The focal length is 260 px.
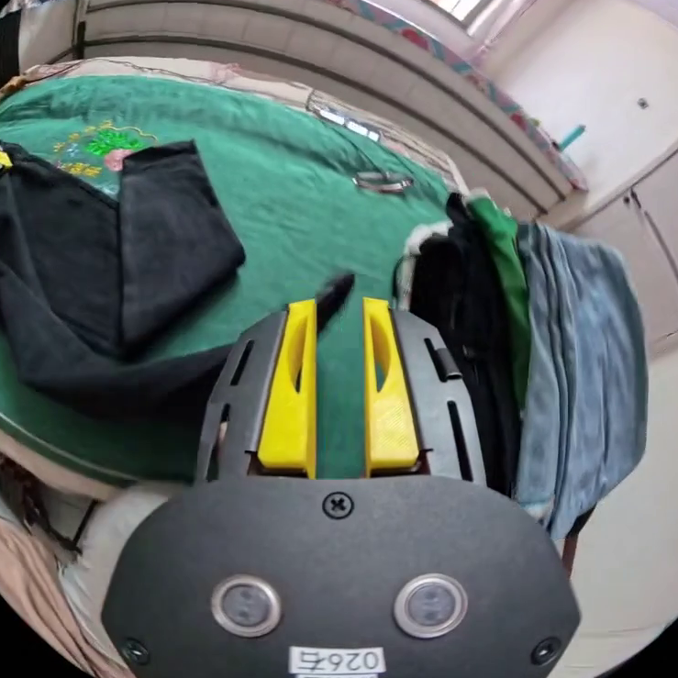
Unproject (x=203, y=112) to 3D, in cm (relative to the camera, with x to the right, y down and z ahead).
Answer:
(-28.9, -45.4, 35.7)

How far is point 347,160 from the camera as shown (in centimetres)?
48.1

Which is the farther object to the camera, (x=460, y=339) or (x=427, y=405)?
(x=460, y=339)

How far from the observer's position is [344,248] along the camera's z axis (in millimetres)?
413

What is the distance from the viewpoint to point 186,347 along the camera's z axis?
274 millimetres

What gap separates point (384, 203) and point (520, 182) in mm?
1830

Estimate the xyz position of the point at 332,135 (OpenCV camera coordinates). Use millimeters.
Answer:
(-18, -462, 476)

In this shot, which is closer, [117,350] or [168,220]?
[117,350]

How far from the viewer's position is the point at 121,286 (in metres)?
0.25

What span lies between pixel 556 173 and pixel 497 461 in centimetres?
227.8

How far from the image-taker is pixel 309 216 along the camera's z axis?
0.40 m

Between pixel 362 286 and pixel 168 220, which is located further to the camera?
pixel 362 286

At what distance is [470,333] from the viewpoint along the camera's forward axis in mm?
264

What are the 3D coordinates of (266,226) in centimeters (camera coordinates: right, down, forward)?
(-11.1, -16.8, 35.8)

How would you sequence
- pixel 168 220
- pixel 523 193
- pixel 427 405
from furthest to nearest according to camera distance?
pixel 523 193
pixel 168 220
pixel 427 405

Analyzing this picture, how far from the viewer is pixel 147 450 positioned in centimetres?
22.3

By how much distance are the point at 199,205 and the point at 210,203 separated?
0.056 ft

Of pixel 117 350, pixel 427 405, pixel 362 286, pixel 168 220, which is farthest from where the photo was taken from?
pixel 362 286

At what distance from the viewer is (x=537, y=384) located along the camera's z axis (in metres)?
0.21

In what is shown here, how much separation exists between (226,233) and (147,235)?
4.43 inches

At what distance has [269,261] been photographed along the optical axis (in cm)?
34.7

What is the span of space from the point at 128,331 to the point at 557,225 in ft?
8.51

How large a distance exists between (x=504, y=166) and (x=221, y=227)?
197.4 centimetres
